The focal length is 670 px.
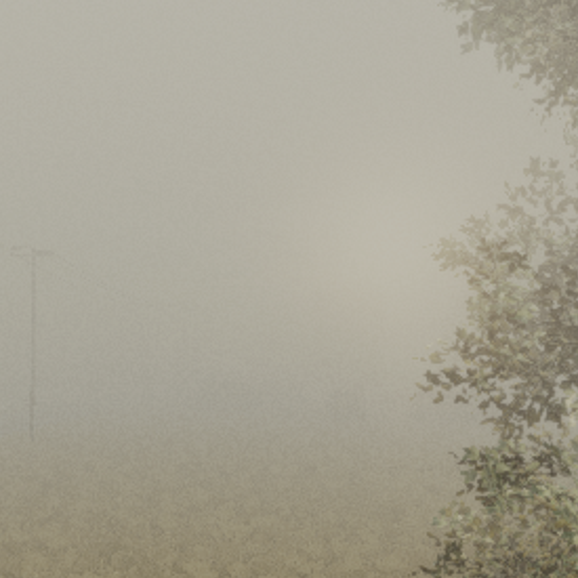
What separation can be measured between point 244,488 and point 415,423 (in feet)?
103

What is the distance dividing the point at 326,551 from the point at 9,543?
8.90 meters

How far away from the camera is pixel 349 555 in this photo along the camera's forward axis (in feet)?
56.8

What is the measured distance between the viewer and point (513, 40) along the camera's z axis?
35.0ft

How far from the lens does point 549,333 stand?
1041 centimetres

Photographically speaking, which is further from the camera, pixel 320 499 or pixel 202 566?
pixel 320 499

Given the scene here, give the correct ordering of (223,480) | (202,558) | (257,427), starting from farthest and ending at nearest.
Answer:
(257,427)
(223,480)
(202,558)

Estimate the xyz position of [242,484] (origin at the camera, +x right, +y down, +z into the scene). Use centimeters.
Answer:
(-190, 784, 2582)

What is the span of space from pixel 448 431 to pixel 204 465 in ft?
72.8

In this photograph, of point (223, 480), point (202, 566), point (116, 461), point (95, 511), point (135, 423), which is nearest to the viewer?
point (202, 566)

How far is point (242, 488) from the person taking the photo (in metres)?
24.6

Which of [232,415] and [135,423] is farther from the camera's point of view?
[232,415]

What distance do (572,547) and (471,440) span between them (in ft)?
110

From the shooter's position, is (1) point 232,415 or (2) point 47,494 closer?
(2) point 47,494

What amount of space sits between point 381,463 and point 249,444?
10.1 m

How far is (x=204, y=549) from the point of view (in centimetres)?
1695

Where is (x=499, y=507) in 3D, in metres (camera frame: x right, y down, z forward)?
(2.74, 2.99, 9.21)

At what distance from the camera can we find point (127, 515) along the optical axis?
20.7 meters

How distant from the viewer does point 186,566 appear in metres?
15.2

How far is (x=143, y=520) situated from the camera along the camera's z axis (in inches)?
776

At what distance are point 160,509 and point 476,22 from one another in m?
17.7
